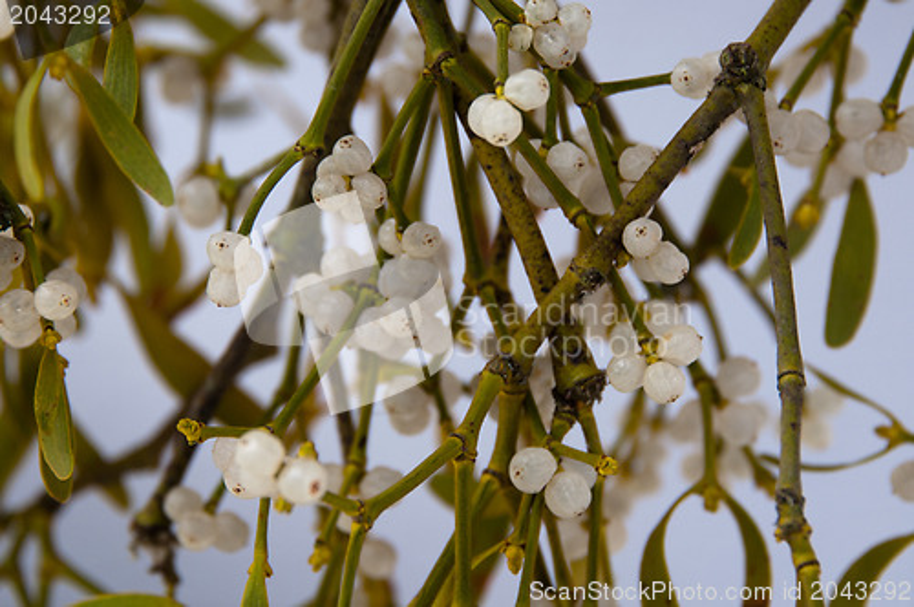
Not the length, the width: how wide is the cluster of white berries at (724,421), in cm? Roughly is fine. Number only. 2
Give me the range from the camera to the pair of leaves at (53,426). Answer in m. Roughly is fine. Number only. 0.31
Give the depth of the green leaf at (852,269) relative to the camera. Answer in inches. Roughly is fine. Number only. 15
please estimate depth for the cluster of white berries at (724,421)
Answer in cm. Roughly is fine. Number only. 38
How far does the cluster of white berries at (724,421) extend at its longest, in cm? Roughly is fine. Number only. 3
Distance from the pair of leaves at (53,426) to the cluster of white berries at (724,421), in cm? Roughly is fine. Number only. 16
